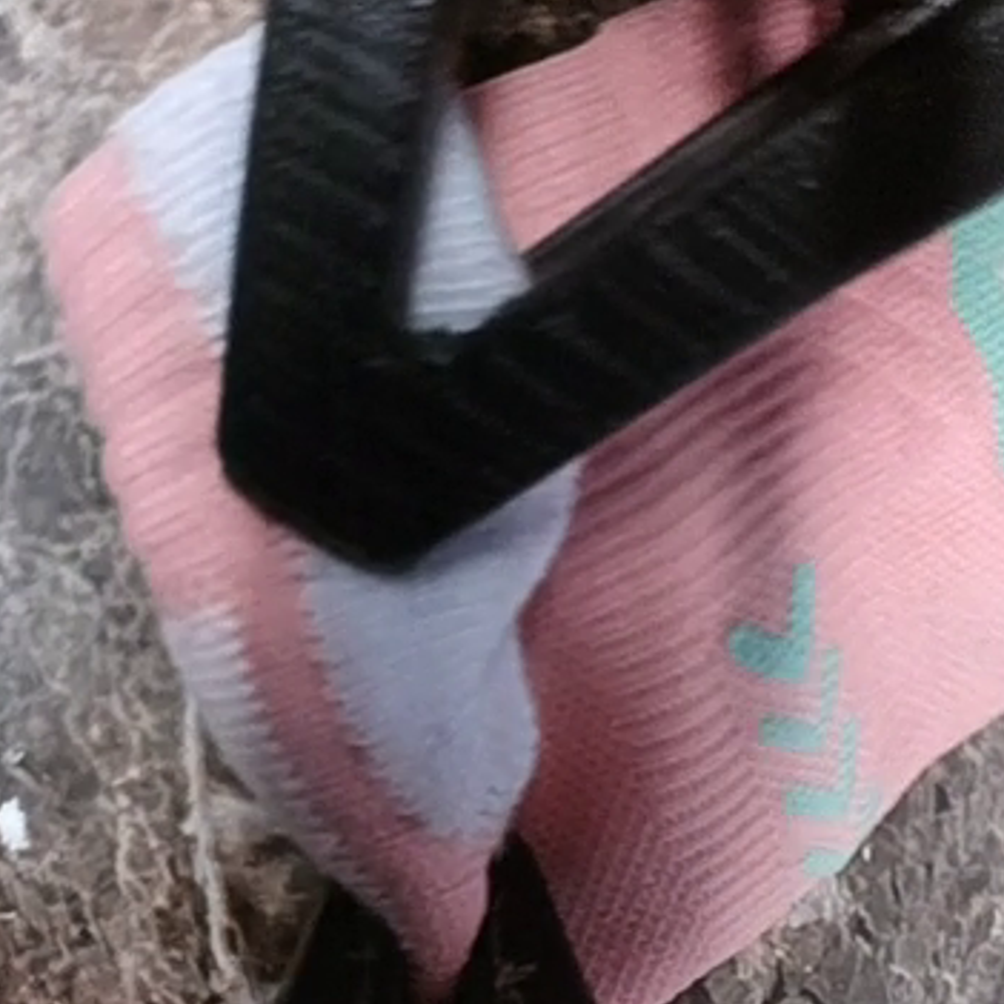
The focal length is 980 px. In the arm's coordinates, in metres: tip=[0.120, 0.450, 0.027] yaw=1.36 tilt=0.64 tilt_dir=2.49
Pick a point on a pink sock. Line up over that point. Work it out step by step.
Pink sock: pixel (687, 667)
Going straight down, the gripper lands at: (385, 835)
Offset right in the image ≈ 0.022 m
Offset up in the image ≈ 0.019 m
Image right, in the arm's axes = (cos(yaw), sin(yaw)) = (cos(1.36), sin(1.36)) = (0.209, 0.978)
Image up, in the arm's axes = (-sin(yaw), cos(yaw)) = (-0.978, 0.209)
Move = offset right × image right + offset up × image up = 0.022 × (0.209, 0.978) + 0.019 × (-0.978, 0.209) = (-0.014, 0.025) m
Goal = tip + move = (0.120, 0.450) + (-0.014, 0.025) = (0.106, 0.475) m
Distance to move = √((-0.014)² + 0.025²) = 0.029 m
Lined up to begin with (within 0.02 m)? 0.029 ≥ 0.02, so no
